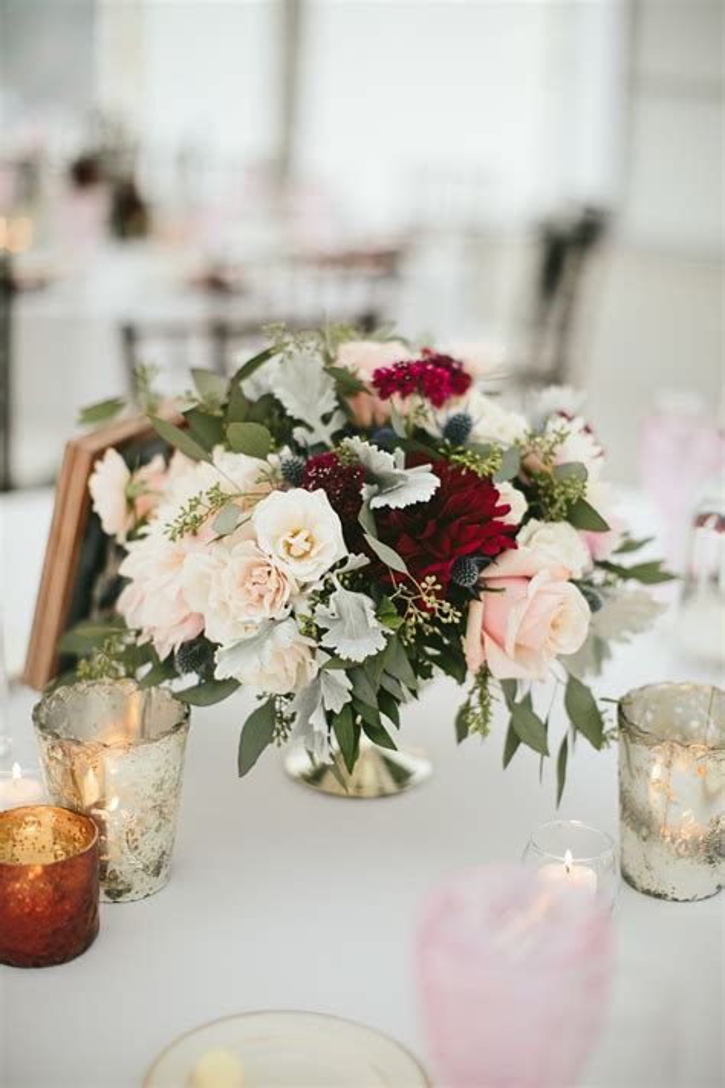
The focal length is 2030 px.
Operator: What is the maximum extent of the mercury glass votive holder located at (118, 775)? Round it. Spell it out.
Robot: twelve centimetres
Operator: Could you tell me the width of the floral centerpiece located at (364, 550)? Round it. Spell it out.
Robot: thirty-three centimetres
Operator: depth check: the gold footed vase located at (364, 773) vs the blurred chair located at (557, 296), which is farther
Robot: the blurred chair
Operator: Is the mercury glass votive holder located at (118, 775)'s width bigger than 4.4 centimetres?
Robot: yep
